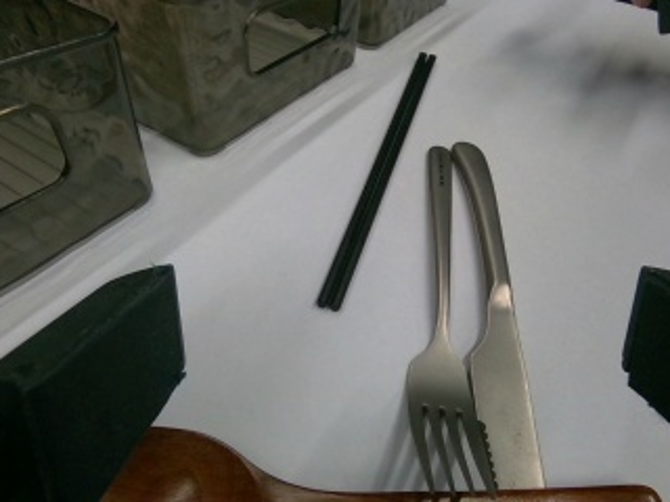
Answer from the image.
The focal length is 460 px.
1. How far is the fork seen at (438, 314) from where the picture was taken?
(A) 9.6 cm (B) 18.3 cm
B
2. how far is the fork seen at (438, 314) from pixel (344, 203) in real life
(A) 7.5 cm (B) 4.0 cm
A
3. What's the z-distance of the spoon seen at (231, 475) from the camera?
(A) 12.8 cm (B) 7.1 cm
A
